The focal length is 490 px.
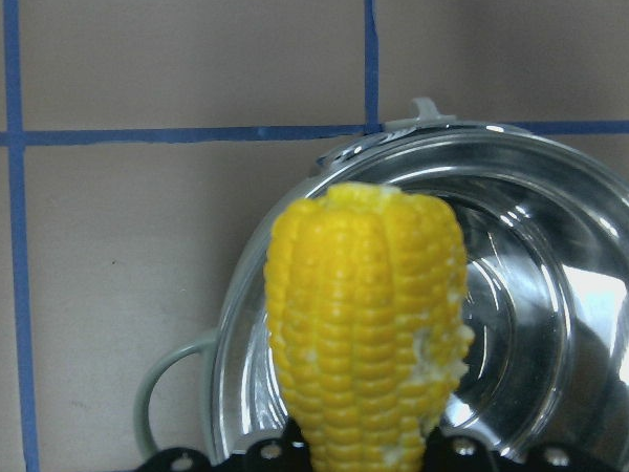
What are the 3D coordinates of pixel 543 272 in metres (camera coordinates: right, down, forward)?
(0.142, 0.022, 0.300)

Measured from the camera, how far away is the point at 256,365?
0.230 m

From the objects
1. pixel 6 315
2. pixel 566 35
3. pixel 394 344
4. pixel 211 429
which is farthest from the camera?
pixel 566 35

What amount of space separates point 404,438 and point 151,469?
59 mm

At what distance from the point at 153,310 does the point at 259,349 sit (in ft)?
0.467

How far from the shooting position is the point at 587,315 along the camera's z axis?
0.935 ft

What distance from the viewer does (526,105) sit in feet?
1.170

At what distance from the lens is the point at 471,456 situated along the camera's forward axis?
0.359ft

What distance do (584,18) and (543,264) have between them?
19.7 cm

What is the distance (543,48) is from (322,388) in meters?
0.341

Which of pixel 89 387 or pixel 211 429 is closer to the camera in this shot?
pixel 211 429

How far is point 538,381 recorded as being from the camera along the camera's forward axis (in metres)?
0.314

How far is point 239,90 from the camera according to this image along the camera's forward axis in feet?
1.116

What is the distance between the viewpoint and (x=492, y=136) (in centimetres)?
22.6

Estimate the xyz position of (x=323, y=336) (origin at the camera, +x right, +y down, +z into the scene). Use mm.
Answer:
(2, 23, 112)

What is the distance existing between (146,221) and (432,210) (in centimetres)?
26.5

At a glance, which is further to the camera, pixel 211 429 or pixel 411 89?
pixel 411 89

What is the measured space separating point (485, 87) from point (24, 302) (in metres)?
0.360

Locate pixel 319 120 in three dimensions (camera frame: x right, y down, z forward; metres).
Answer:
(0.003, -0.082, 0.345)

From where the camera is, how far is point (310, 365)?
0.374ft

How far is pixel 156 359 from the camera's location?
0.344 m

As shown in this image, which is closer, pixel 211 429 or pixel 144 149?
pixel 211 429

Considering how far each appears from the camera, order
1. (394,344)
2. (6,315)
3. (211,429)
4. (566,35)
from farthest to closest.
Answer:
(566,35) → (6,315) → (211,429) → (394,344)
